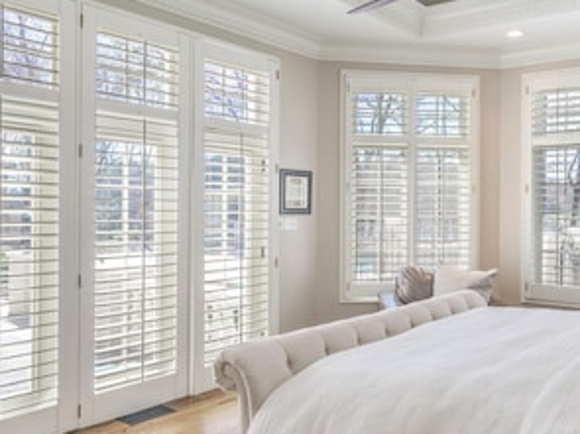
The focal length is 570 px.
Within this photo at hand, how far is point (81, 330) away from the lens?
357cm

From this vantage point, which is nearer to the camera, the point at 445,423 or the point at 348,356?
the point at 445,423

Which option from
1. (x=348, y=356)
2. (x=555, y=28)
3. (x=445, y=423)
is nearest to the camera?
(x=445, y=423)

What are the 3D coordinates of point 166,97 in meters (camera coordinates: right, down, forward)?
(-0.79, -0.80, 3.94)

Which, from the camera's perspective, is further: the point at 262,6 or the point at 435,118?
the point at 435,118

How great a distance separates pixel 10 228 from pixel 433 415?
2.54 metres

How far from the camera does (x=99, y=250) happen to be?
363 centimetres

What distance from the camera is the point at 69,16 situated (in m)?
3.48

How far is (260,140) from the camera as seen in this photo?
14.9 ft

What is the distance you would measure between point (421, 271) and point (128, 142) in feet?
7.98

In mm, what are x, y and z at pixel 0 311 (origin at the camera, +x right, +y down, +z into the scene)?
(-1469, 492, 3230)

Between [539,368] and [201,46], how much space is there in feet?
10.5

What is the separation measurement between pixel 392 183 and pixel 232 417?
2.41m

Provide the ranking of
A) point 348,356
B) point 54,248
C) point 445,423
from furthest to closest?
point 54,248 > point 348,356 > point 445,423

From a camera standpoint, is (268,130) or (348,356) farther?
(268,130)

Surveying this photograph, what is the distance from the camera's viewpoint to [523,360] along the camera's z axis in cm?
198

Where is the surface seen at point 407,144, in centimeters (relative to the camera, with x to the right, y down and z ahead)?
(108, -66, 501)

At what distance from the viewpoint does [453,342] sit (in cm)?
229

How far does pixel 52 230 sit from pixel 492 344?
8.14 ft

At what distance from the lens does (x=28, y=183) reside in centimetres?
332

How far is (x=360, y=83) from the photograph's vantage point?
503 cm

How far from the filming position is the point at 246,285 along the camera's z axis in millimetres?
4499

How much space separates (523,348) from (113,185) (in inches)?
103
